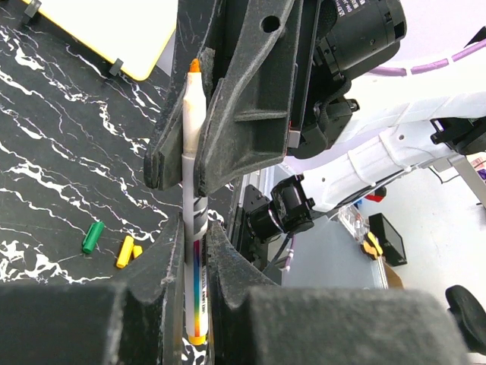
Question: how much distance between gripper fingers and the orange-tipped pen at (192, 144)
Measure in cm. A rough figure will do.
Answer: ~5 centimetres

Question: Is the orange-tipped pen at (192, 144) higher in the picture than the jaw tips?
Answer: yes

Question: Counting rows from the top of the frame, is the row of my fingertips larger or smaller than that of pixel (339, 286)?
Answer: smaller

